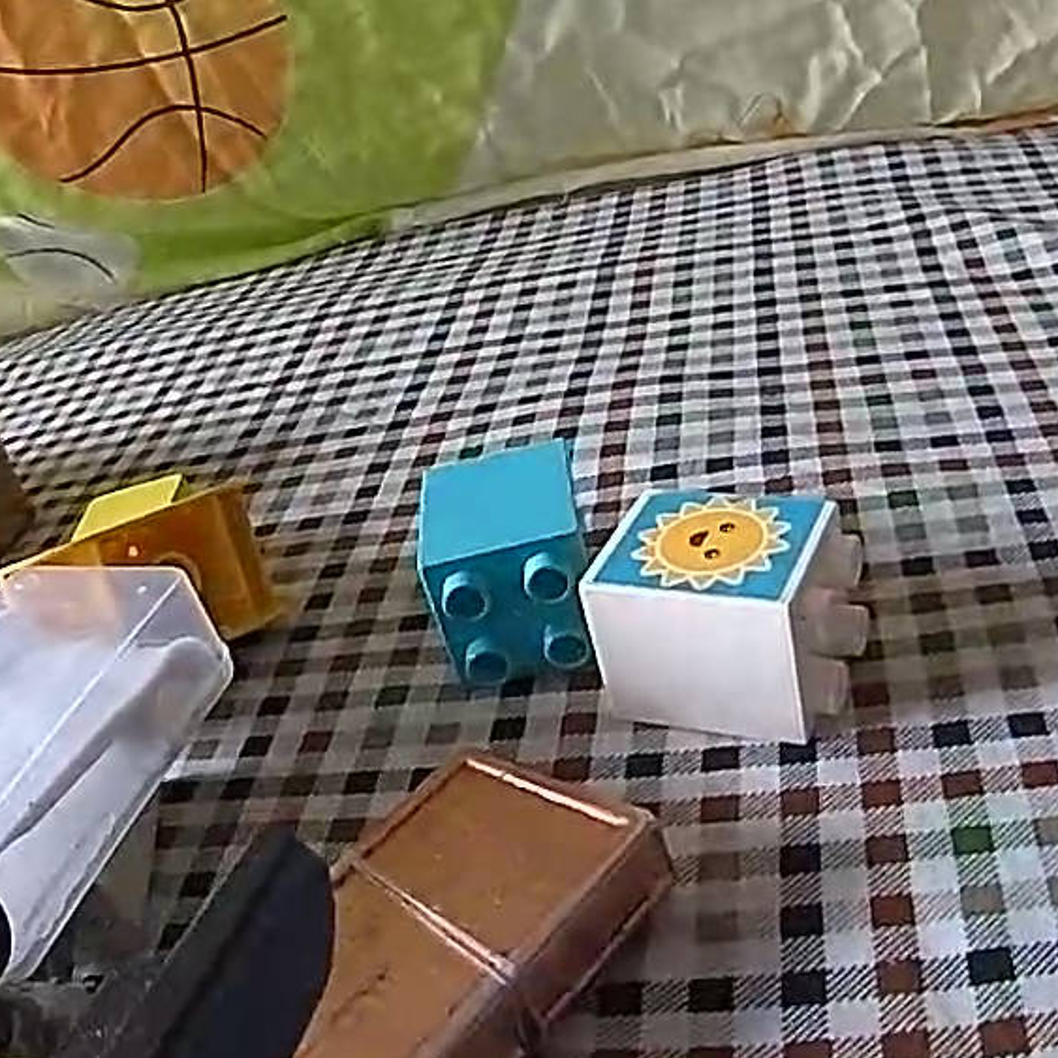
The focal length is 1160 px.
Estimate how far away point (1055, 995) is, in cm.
14.8
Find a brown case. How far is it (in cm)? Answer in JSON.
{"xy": [482, 906], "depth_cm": 15.8}
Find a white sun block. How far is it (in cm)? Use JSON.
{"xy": [722, 609], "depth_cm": 18.8}
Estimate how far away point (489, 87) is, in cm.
43.5
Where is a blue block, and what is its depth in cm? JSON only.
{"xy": [493, 525], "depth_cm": 21.8}
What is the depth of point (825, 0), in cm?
42.8
